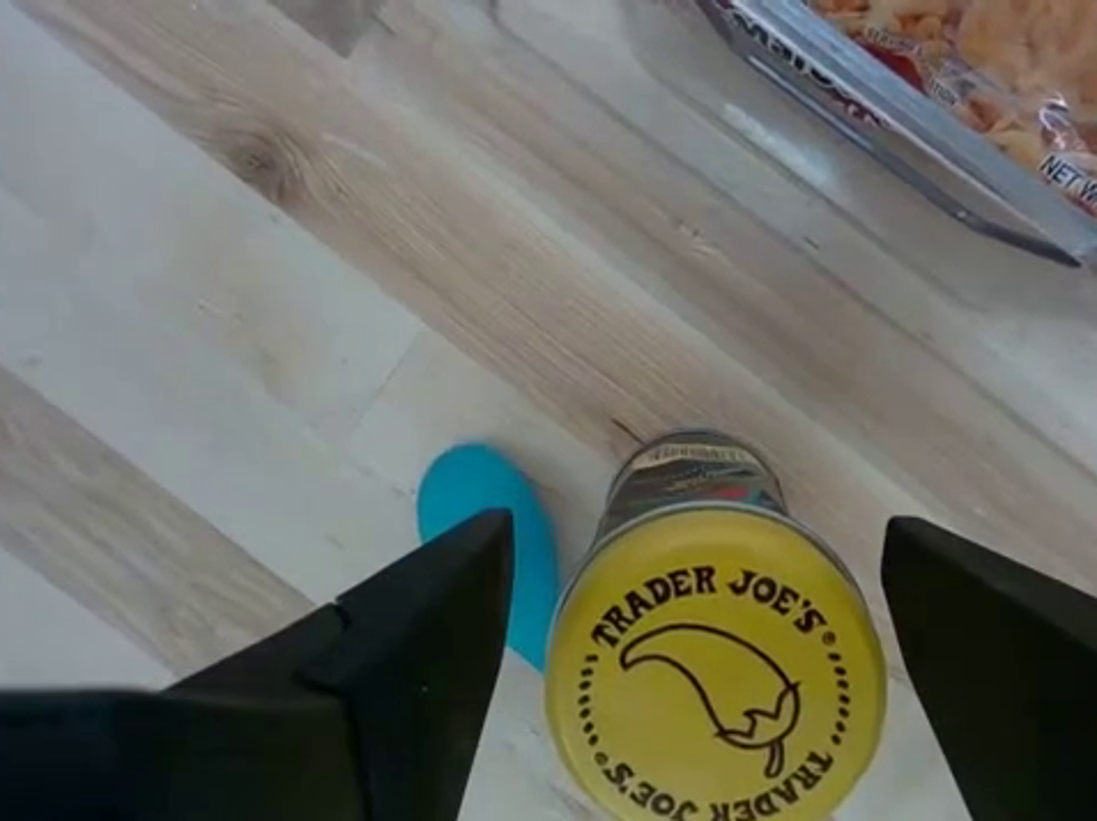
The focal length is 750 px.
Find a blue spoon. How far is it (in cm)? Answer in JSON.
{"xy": [472, 486], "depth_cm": 20.7}
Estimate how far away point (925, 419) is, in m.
0.204
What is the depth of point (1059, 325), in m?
0.199
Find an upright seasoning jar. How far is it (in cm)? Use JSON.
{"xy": [716, 651], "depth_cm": 9.3}
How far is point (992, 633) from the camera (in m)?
0.078
